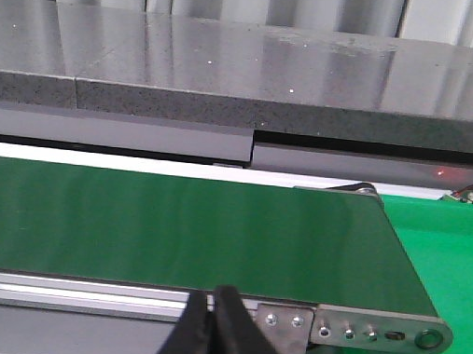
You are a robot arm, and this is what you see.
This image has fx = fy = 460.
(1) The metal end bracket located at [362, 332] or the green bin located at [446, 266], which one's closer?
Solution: The metal end bracket.
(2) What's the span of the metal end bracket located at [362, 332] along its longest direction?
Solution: Roughly 0.082 m.
